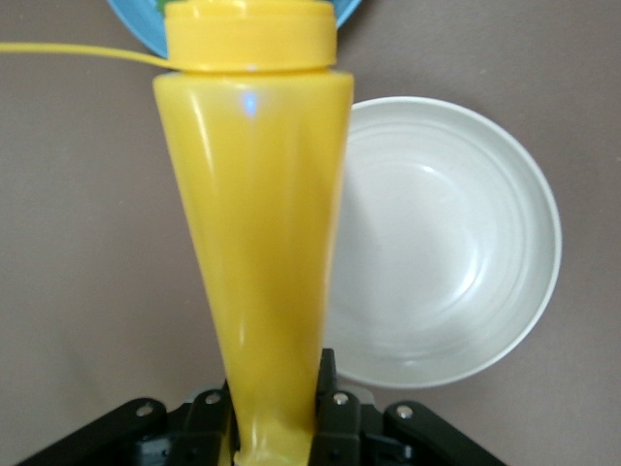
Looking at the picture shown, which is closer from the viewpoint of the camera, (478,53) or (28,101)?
(478,53)

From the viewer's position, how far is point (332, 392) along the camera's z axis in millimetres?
121

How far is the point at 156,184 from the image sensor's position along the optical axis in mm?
302

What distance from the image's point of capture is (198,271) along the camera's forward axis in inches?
12.39

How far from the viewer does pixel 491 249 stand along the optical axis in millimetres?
251

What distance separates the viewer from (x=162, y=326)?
337mm

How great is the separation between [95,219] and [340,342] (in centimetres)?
23.2

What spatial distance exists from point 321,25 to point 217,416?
4.09 inches

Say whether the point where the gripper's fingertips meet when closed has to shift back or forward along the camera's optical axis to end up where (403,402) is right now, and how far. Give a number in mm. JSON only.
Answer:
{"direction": "back", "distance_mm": 51}

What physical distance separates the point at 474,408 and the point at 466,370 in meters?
0.06

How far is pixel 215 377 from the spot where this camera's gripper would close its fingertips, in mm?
204

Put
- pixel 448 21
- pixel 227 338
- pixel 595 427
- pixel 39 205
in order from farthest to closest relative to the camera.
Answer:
1. pixel 39 205
2. pixel 595 427
3. pixel 448 21
4. pixel 227 338

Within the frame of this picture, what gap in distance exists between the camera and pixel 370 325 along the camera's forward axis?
11.16 inches

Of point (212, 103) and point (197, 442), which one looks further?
point (197, 442)

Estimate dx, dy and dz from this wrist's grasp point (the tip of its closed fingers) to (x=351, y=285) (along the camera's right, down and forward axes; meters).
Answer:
(0.040, -0.022, 0.116)

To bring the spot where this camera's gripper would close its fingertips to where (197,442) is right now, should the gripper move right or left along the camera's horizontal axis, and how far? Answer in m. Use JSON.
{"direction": "left", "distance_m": 0.018}

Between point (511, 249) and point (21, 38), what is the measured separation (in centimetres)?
39.9

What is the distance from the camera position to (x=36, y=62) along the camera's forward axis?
0.973ft

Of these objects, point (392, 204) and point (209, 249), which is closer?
point (209, 249)

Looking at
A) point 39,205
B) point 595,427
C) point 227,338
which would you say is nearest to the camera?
point 227,338

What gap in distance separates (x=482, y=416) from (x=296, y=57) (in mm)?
317

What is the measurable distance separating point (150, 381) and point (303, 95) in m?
0.37

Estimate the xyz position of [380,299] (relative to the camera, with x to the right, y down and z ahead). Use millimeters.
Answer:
(50, 48, 278)

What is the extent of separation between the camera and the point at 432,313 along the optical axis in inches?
10.68

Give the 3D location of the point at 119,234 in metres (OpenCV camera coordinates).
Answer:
(-0.166, 0.000, 0.322)

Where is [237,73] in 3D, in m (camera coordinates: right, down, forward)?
(-0.013, -0.027, 0.062)

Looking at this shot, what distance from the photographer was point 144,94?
0.933ft
